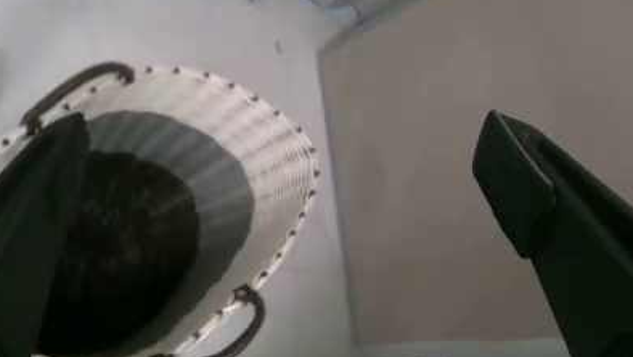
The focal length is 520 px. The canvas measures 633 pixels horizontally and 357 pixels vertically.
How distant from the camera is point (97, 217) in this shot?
0.946 m

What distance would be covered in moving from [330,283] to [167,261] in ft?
1.458

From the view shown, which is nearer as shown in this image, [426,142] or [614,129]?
[614,129]

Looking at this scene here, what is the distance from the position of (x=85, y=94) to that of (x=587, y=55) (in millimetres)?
816

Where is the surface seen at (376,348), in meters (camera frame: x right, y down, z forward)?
(0.128, 0.377, 1.218)

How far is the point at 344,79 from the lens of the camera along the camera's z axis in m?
1.349

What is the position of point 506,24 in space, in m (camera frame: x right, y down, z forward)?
(0.361, -0.297, 1.034)

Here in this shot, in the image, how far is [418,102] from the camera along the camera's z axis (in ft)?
3.853

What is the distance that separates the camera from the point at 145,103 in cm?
69.7

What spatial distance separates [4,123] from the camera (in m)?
0.894

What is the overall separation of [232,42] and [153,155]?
1.653 ft

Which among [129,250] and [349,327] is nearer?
[129,250]

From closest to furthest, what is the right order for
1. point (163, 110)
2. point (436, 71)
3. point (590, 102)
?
point (163, 110) < point (590, 102) < point (436, 71)

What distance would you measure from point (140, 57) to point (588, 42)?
2.841 ft

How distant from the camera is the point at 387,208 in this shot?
1223mm

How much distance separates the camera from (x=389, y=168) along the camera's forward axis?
1.226 m

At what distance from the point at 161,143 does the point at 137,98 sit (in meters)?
0.166

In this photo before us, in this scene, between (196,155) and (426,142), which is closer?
(196,155)

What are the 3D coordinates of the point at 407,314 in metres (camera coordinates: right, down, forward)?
(0.187, 0.287, 1.167)

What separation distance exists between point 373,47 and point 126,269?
30.60 inches

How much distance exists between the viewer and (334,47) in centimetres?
138.1

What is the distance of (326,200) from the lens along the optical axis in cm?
132.7

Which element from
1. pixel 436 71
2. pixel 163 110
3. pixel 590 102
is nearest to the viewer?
pixel 163 110
